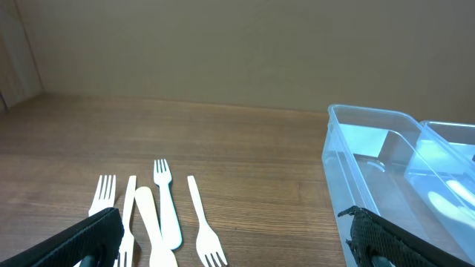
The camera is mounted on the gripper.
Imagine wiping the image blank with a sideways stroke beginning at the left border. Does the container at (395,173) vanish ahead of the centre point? no
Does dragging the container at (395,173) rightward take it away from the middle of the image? yes
